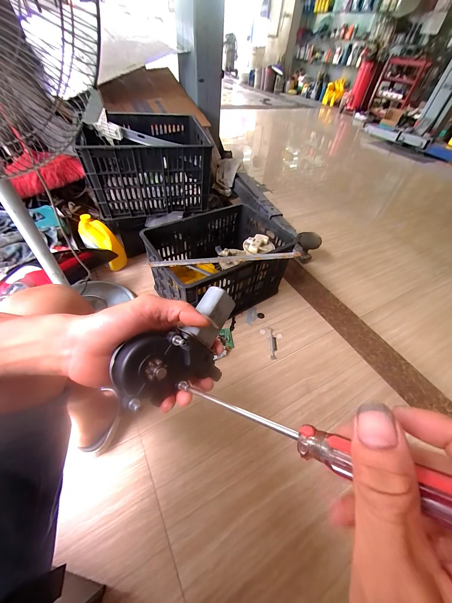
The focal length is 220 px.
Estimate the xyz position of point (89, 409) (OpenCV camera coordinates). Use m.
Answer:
(-0.307, 0.243, 0.504)

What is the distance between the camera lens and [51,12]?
0.247m

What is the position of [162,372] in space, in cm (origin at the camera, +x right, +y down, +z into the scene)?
(-5.6, 6.3, 19.8)

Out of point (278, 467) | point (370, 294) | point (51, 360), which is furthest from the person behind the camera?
point (370, 294)

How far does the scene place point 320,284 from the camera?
1.094 metres

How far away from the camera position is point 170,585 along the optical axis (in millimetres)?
468

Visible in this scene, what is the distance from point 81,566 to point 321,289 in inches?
44.99

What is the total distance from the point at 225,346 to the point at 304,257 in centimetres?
67.1

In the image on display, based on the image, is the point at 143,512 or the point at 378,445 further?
the point at 143,512

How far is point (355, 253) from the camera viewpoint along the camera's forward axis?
1.270m

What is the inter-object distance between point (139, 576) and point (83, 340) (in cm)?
62.2

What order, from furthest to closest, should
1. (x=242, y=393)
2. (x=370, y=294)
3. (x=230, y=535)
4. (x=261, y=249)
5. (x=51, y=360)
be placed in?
(x=370, y=294) → (x=261, y=249) → (x=242, y=393) → (x=230, y=535) → (x=51, y=360)

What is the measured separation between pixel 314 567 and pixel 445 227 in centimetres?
208.4

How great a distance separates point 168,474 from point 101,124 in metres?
1.129

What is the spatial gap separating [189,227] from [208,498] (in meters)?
0.888

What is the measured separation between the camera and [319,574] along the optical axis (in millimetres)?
488

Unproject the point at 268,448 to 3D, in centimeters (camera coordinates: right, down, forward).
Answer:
(11.9, 41.0, 62.6)

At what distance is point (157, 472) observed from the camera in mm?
584

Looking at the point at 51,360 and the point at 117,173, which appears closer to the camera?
the point at 51,360

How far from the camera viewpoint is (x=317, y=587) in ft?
1.565

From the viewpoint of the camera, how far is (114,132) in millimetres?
802

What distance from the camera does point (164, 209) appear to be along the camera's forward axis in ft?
3.167

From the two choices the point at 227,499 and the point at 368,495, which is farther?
the point at 227,499
